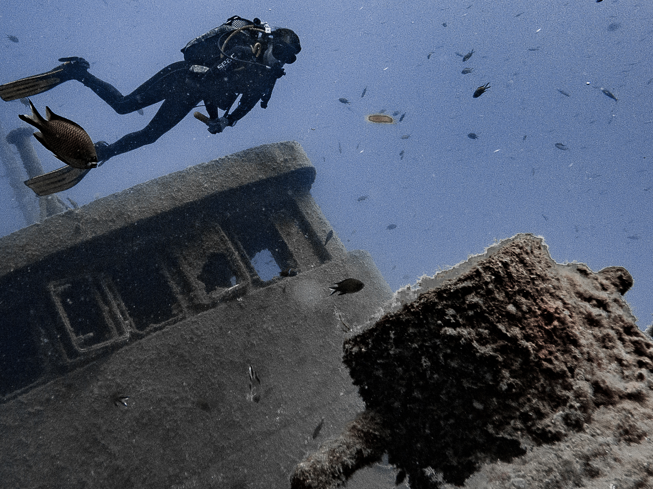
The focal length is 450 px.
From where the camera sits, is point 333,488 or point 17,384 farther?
point 17,384

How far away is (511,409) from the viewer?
175 centimetres

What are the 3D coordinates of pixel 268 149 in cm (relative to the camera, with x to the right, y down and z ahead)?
(-112, -179, 825)

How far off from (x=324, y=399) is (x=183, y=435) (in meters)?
2.16

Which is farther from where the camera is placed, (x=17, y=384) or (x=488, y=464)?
(x=17, y=384)

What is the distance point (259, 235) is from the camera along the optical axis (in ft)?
29.3

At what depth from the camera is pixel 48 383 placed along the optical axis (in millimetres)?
6128

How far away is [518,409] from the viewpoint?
1.74m

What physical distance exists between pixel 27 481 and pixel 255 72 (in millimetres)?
6435

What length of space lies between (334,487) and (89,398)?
544 cm

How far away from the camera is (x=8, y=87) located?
165 inches

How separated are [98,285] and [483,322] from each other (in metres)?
6.96

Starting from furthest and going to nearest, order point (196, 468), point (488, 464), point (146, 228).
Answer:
point (146, 228) > point (196, 468) > point (488, 464)

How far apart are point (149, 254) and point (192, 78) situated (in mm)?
3037

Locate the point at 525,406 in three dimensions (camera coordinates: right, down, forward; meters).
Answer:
(0.72, 0.59, 1.74)

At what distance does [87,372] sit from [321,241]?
444cm

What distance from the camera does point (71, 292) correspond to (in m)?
7.33

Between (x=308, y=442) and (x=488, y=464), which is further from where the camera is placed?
(x=308, y=442)

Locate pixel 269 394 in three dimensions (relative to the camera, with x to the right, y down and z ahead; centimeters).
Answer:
(-89, 223, 679)

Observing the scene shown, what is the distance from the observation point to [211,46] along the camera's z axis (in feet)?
22.5

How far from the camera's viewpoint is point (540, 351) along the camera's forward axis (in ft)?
5.82

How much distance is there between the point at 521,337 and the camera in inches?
69.4

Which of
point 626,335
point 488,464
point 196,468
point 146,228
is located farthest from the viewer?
point 146,228
